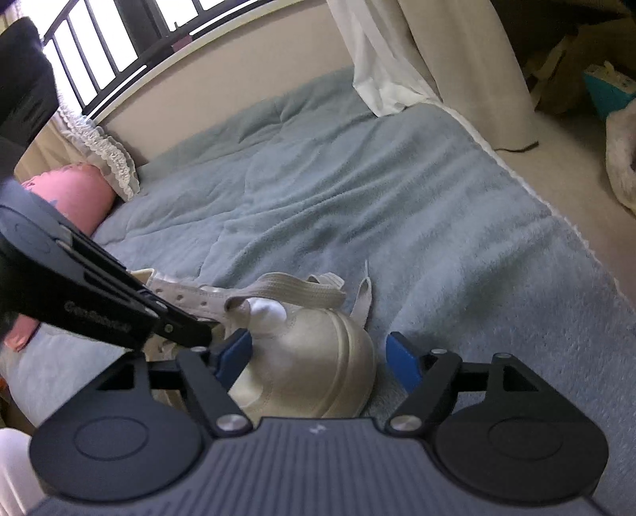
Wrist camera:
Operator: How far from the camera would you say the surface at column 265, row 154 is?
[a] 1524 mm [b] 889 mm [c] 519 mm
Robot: [c] 519 mm
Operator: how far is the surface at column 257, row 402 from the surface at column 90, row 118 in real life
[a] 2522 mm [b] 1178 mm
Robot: [b] 1178 mm
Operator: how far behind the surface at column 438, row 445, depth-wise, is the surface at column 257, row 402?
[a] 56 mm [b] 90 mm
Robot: [b] 90 mm
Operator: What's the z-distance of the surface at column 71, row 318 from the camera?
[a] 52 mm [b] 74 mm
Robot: [b] 74 mm
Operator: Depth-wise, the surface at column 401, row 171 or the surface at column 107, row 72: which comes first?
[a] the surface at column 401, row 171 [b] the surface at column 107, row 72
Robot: [a] the surface at column 401, row 171
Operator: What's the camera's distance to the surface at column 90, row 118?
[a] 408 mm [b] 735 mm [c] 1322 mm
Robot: [b] 735 mm
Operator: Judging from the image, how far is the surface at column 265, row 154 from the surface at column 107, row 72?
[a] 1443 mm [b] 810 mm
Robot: [b] 810 mm
